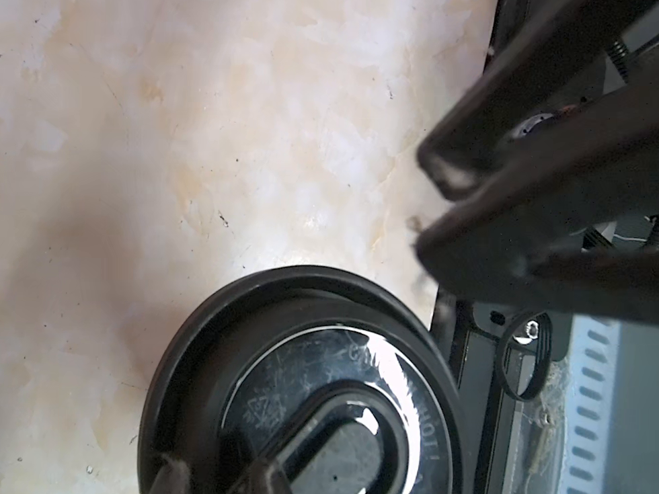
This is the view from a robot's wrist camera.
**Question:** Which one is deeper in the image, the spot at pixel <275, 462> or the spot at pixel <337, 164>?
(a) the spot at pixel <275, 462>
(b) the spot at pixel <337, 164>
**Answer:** b

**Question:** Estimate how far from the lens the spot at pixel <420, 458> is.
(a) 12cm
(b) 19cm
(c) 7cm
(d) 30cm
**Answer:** a

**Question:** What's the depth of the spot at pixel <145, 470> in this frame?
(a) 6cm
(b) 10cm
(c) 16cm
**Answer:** b

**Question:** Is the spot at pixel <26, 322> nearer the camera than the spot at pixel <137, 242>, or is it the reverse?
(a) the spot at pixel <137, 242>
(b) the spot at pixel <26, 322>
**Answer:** b

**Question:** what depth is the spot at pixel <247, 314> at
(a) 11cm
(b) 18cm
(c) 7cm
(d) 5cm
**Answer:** a

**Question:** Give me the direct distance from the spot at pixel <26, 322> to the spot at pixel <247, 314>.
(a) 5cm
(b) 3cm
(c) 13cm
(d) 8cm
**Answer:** c

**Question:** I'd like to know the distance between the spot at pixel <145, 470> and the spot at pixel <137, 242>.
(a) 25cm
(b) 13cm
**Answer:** b

